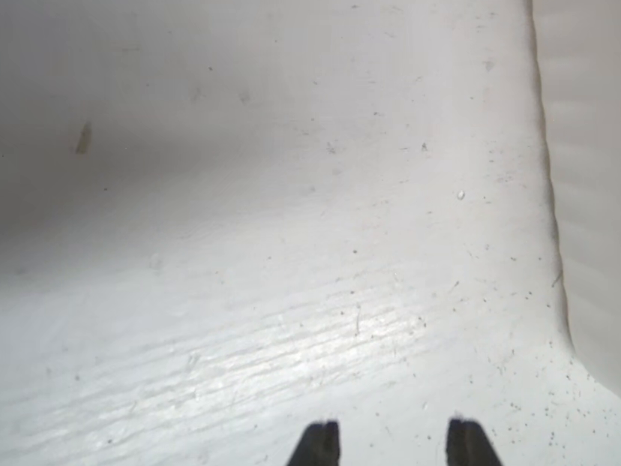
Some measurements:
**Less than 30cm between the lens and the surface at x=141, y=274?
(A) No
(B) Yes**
(B)

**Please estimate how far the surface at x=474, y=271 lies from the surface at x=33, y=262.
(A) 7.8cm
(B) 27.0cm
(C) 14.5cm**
(C)

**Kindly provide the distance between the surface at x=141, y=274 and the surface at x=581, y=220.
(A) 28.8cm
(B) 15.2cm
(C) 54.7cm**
(B)

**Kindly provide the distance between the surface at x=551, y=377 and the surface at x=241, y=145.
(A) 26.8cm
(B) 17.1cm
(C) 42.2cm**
(B)

